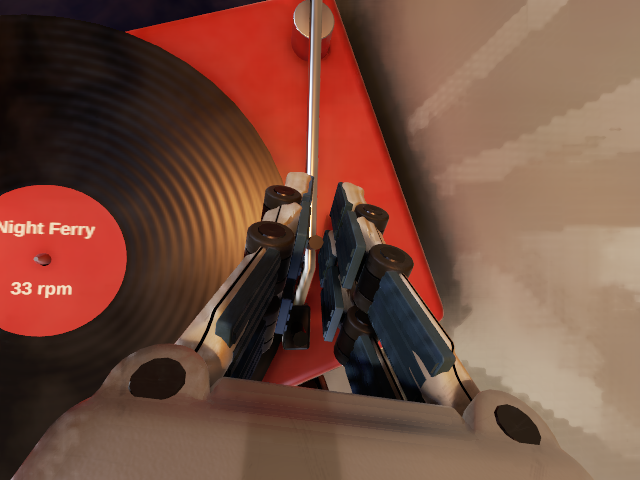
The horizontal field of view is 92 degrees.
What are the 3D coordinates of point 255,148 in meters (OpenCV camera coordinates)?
(-0.043, -0.061, 0.205)

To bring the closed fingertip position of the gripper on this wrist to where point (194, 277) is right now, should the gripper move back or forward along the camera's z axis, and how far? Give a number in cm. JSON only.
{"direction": "forward", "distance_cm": 4.7}

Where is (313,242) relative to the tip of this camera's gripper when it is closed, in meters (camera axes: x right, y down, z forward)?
(-0.002, 0.003, 0.014)

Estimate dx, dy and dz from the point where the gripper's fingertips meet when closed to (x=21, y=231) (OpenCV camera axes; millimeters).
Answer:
(-174, -4, 33)

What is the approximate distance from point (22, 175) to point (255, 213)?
138 mm

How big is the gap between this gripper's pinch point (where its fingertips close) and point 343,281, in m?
0.043

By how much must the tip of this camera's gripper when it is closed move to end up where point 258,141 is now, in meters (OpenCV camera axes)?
(-0.039, -0.064, 0.057)

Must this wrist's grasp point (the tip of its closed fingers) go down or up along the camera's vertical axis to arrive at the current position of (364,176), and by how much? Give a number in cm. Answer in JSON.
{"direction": "up", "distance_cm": 4.6}

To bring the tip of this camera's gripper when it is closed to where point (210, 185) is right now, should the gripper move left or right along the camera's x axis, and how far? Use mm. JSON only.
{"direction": "left", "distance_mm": 69}

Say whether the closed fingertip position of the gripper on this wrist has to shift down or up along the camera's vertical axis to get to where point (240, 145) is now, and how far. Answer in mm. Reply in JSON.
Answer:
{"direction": "up", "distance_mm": 61}

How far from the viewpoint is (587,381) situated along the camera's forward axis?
0.537ft

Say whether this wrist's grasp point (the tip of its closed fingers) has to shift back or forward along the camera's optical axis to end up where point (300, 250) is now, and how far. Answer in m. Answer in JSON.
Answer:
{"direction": "back", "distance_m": 0.046}

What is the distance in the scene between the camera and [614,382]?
14.9 centimetres

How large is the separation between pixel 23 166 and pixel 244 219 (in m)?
0.132

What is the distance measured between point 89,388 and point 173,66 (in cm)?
20.6

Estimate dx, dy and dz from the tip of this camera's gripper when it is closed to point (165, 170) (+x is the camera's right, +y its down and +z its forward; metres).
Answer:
(-0.096, -0.043, 0.047)

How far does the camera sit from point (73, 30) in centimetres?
19.1

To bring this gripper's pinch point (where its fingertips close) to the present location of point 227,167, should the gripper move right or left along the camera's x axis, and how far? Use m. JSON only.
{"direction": "left", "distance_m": 0.059}

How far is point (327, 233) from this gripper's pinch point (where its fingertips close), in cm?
1.7

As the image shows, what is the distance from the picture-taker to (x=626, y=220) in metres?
0.120
